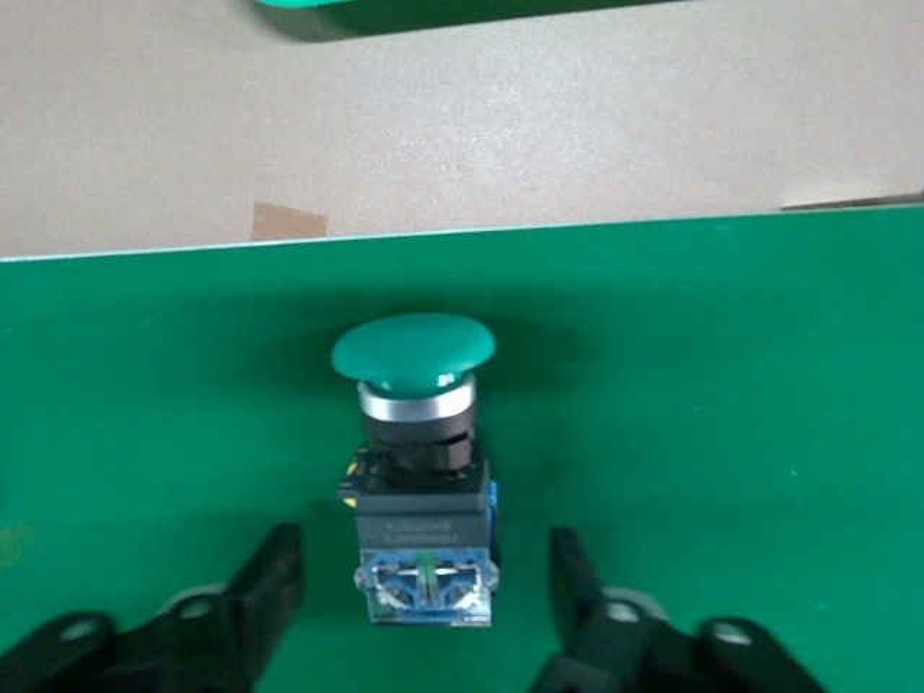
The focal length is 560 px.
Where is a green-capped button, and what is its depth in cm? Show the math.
Position in the image: (415, 354)
Edge pixels: (332, 355), (490, 355)
Span in pixels = 490 - 332 = 158 px
Real span ≈ 3.8 cm
Distance from the camera = focal length · real span / span in pixels = 560 · 3.8 / 158 = 13.5 cm
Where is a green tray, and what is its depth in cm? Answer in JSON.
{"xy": [700, 389], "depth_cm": 15.4}
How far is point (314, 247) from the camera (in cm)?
15.0
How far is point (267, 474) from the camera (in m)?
0.164
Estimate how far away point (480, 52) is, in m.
0.202
